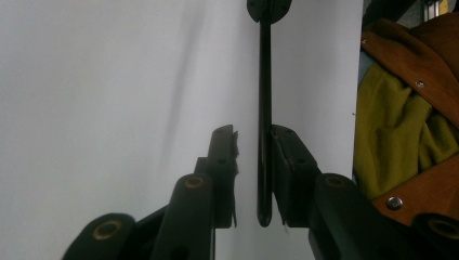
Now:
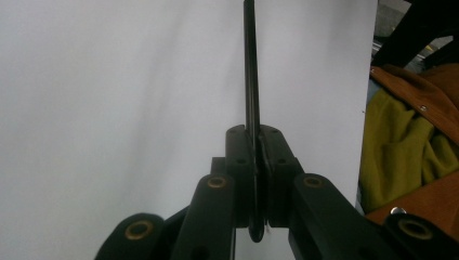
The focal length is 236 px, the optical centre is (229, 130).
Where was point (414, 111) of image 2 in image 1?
[410, 89]
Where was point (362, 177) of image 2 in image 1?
[356, 168]
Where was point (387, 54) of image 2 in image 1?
[379, 7]
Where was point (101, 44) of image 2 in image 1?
[42, 92]
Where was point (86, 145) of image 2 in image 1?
[53, 220]
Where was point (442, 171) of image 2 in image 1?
[439, 157]
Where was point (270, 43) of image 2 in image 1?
[242, 47]
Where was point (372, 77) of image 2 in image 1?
[365, 50]
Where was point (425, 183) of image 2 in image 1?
[422, 170]
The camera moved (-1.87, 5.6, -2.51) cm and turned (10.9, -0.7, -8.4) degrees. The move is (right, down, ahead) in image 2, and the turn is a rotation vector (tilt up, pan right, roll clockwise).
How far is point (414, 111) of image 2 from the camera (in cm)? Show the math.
In image 1: (410, 89)
Lens distortion: small
With the camera's turn undone = (410, 89) rotated by (-10.9, 0.7, 8.4) degrees = (415, 161)
Parallax in y = 161 − 111 = 50 px
Pixels from centre = 161 − 130 = 31 px
Depth = (focal length × move down − pixels from centre × move ahead) / parallax = (236 × 5.6 − 31 × (-2.51)) / 50 = (1321.6 − (-77.81)) / 50 = 1399.41 / 50 = 28.0 cm
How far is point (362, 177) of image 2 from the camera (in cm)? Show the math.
In image 1: (356, 168)
Lens distortion: small
With the camera's turn undone = (356, 168) rotated by (-10.9, 0.7, 8.4) degrees = (357, 237)
Parallax in y = 237 − 177 = 60 px
Pixels from centre = 237 − 130 = 107 px
Depth = (focal length × move down − pixels from centre × move ahead) / parallax = (236 × 5.6 − 107 × (-2.51)) / 60 = (1321.6 − (-268.57)) / 60 = 1590.17 / 60 = 26.5 cm
